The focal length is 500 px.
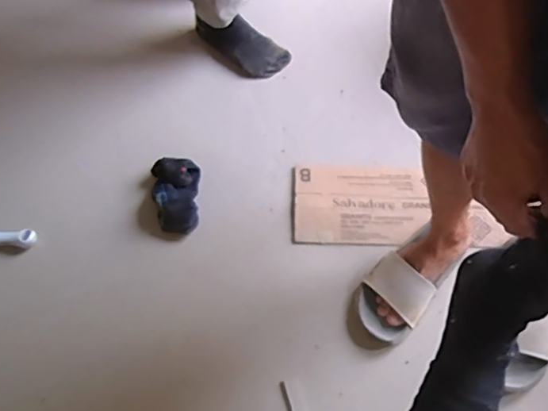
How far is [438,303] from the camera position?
2.823 feet

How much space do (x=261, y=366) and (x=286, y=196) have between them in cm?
32.4

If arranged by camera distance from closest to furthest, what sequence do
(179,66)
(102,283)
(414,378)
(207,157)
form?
(414,378) < (102,283) < (207,157) < (179,66)

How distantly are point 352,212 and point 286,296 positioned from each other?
21.1 cm

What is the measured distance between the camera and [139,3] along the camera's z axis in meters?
1.297

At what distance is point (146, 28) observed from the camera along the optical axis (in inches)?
48.60

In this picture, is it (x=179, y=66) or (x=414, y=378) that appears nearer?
(x=414, y=378)

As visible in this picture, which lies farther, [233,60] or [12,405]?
[233,60]

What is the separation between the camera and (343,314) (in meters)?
0.858

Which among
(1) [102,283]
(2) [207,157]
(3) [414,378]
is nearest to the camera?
(3) [414,378]

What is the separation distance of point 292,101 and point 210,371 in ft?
1.918

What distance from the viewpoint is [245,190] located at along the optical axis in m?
0.990

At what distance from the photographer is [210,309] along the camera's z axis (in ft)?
2.853

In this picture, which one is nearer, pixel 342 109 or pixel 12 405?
pixel 12 405

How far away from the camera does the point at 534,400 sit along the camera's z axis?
0.794 m

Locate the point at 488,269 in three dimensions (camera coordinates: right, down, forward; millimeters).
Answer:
(214, 64, 507)

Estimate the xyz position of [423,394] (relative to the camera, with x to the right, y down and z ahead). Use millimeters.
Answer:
(157, 198, 529)

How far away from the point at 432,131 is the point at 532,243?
0.708ft

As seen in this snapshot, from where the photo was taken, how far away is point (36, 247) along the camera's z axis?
3.066 ft

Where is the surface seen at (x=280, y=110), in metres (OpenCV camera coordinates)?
(0.013, -0.204, 1.084)

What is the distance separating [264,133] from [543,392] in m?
0.678

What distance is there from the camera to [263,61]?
111.4 centimetres

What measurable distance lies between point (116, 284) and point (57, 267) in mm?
128
